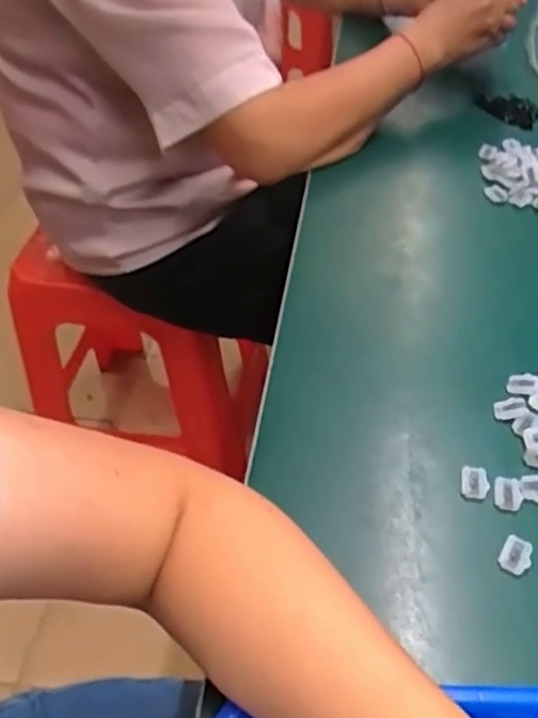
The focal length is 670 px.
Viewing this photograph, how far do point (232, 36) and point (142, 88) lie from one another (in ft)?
0.334

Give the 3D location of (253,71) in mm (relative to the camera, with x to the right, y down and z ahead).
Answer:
(-11, -255, 609)

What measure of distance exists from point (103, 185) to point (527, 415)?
543mm

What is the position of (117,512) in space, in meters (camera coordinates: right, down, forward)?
(-0.063, 0.065, 0.294)

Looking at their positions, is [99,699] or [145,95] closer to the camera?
[99,699]

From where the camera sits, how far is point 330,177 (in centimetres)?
63.2

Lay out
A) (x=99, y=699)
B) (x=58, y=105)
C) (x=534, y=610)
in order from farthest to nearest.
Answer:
(x=58, y=105), (x=99, y=699), (x=534, y=610)

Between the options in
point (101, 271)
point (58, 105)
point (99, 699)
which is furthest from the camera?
point (101, 271)

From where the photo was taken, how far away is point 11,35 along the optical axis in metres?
0.737

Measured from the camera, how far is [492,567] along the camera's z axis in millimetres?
369

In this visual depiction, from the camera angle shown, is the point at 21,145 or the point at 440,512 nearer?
the point at 440,512

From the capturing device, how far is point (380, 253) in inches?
21.32

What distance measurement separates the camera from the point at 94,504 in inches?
11.21

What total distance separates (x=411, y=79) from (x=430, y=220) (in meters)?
0.165

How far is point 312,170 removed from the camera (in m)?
0.649

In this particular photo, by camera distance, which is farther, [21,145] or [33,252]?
[33,252]

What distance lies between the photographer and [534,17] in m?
0.786

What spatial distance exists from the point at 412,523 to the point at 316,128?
377 mm

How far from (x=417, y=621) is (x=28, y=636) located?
3.103ft

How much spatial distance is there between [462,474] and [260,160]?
14.27 inches

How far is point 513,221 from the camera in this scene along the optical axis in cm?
58.3

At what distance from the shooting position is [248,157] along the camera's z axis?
0.626 metres

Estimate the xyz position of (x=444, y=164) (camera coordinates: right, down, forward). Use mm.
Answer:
(176, -193, 652)
